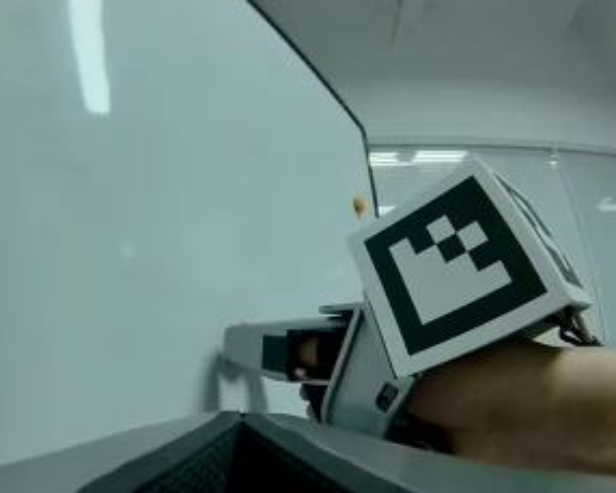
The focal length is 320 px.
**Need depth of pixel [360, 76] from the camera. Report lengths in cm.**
208.2 centimeters

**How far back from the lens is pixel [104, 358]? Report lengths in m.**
0.145 meters

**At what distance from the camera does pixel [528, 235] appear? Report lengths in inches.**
4.1 inches

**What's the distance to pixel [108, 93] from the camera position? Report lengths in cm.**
18.0 centimeters

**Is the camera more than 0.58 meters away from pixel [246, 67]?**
No

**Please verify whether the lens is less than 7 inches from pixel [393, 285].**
Yes

